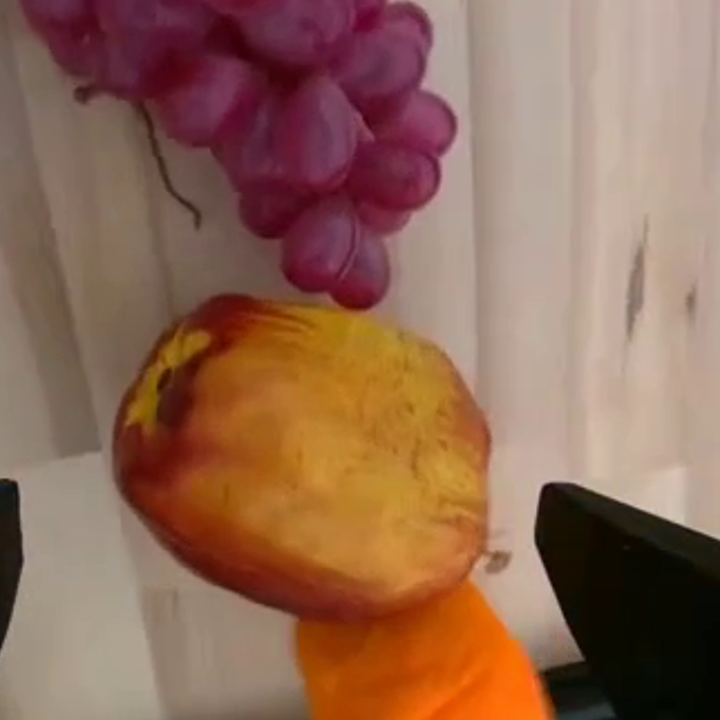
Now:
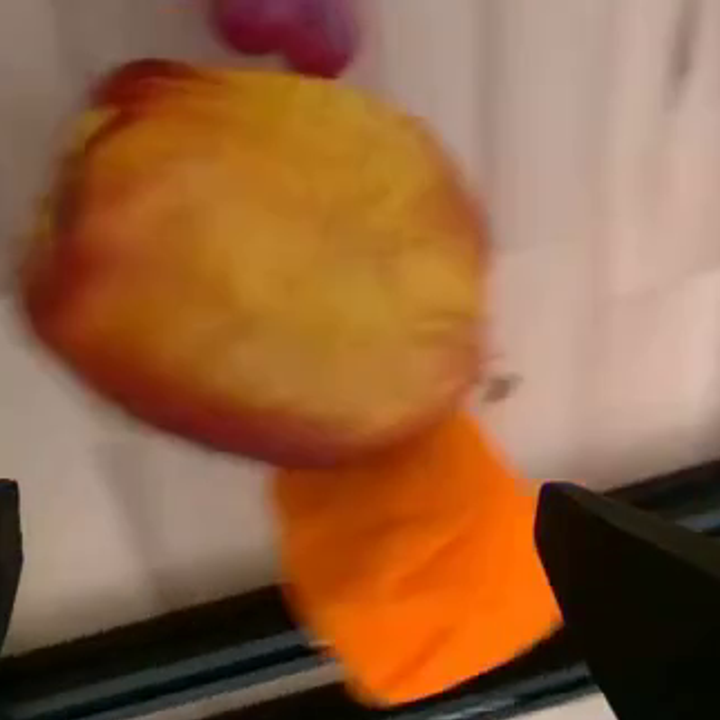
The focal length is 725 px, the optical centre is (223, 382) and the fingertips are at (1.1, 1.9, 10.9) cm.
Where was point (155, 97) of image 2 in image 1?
[245, 327]
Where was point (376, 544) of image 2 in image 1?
[395, 691]
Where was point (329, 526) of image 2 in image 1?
[355, 673]
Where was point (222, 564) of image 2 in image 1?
[246, 709]
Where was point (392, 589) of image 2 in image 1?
out of view
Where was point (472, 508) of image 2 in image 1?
[478, 663]
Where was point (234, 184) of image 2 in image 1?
[306, 397]
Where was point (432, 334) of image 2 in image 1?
[451, 515]
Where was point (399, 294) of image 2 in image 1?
[426, 482]
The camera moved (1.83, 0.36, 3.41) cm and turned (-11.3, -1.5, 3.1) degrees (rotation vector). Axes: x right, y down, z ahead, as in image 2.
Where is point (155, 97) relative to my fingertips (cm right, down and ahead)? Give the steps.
Match in image 1: (245, 327)
Lens distortion: small
Without the rotation = (245, 327) rotated by (11.3, 1.5, -3.1) degrees = (258, 177)
Parallax in x = 258 - 155 = 103 px
Pixels from centre = 258 - 223 = 35 px
Depth = (focal length * move right - pixels from centre * move ahead) / parallax = (725 * 1.83 - 35 * 3.41) / 103 = (1326.75 - 119.35) / 103 = 1207.4 / 103 = 11.7 cm
Right of the camera = (x - centre x) * depth / focal length = (155 - 223) * 11.7 / 725 = -1.1 cm
Down from the camera = (y - centre y) * depth / focal length = (97 - 382) * 11.7 / 725 = -4.6 cm
Offset = (right, down, depth) - fingertips = (-1.1, -4.6, 11.7) - (1.1, 1.9, 10.9) = (-2.2, -6.5, 0.8) cm
Between the fingers? no
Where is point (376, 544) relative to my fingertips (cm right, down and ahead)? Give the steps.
Match in image 1: (395, 691)
Lens distortion: small
Without the rotation = (395, 691) rotated by (11.3, 1.5, -3.1) degrees = (416, 525)
Parallax in x = 416 - 376 = 40 px
Pixels from centre = 416 - 223 = 193 px
Depth = (focal length * move right - pixels from centre * move ahead) / parallax = (725 * 1.83 - 193 * 3.41) / 40 = (1326.75 - 658.13) / 40 = 668.62 / 40 = 16.7 cm
Right of the camera = (x - centre x) * depth / focal length = (376 - 223) * 16.7 / 725 = 3.5 cm
Down from the camera = (y - centre y) * depth / focal length = (544 - 382) * 16.7 / 725 = 3.7 cm
Offset = (right, down, depth) - fingertips = (3.5, 3.7, 16.7) - (1.1, 1.9, 10.9) = (2.4, 1.8, 5.8) cm
Between the fingers? no
